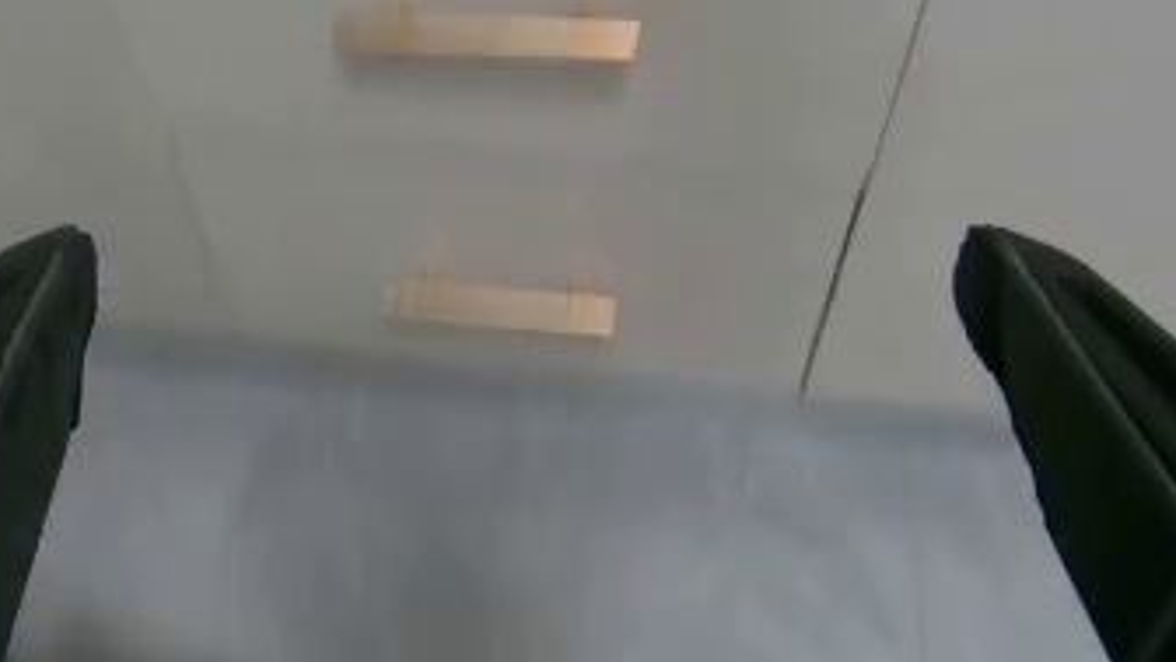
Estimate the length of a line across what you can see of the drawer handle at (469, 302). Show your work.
True size ~ 15.1 cm
Edge pixels: (390, 295), (614, 315)
Size in pixels = sqrt((614 - 390)**2 + (315 - 295)**2) = 225 px
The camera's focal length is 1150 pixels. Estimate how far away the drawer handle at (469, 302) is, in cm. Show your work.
Depth = focal length * true size / size in pixels = 1150 * 15.1 / 225 = 77.2 cm
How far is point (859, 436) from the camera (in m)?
0.834
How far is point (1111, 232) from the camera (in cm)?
62.8
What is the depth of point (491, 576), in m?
0.800
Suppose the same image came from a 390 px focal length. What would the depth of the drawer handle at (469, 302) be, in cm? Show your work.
Depth = focal length * true size / size in pixels = 390 * 15.1 / 225 = 26.2 cm
